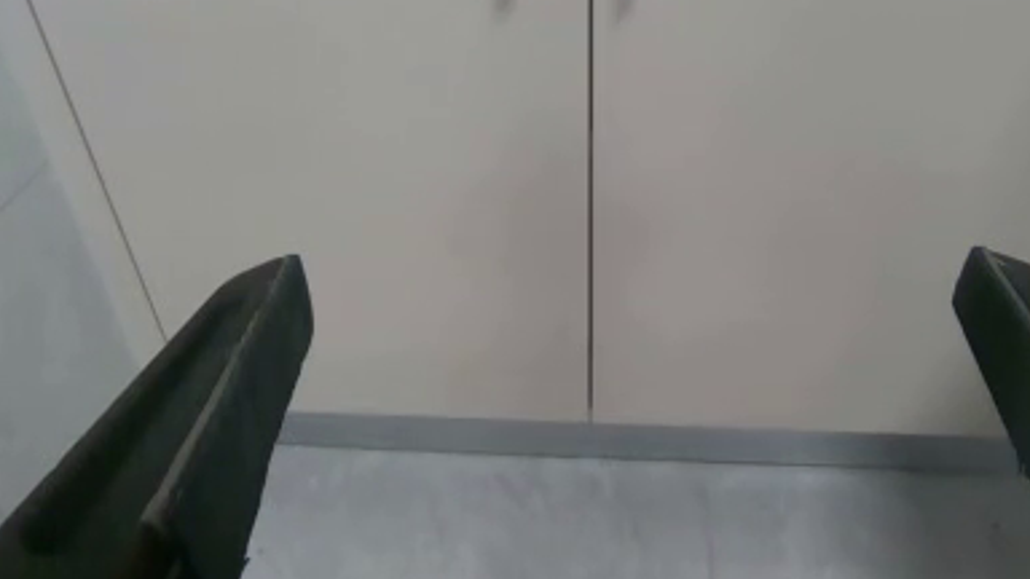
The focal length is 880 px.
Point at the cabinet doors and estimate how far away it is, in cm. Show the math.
Pixel: (578, 97)
Edge pixels: (84, 124), (586, 124)
Size in pixels = 586 − 84 = 502 px
Physical size ≈ 39.0 cm
Depth = focal length × physical size ÷ size in pixels = 880 × 39.0 ÷ 502 = 68.4 cm
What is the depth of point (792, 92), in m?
0.646
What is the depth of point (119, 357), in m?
0.809
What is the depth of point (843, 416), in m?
0.865
